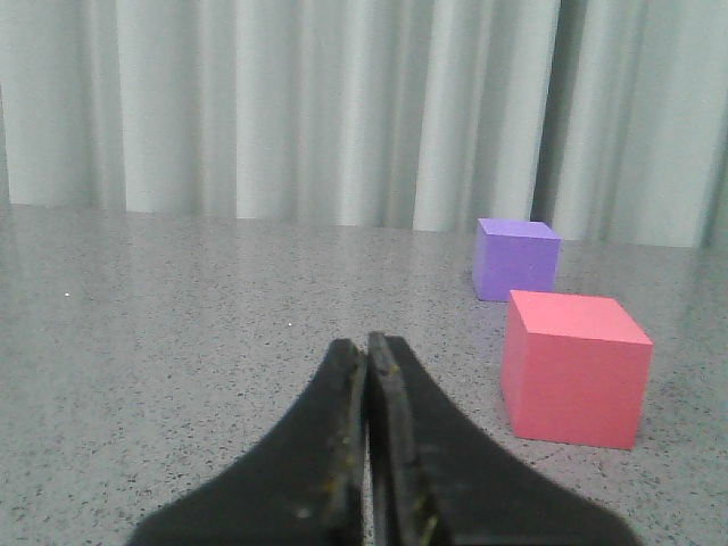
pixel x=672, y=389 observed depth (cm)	35
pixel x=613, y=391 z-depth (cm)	28
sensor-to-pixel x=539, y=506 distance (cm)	6
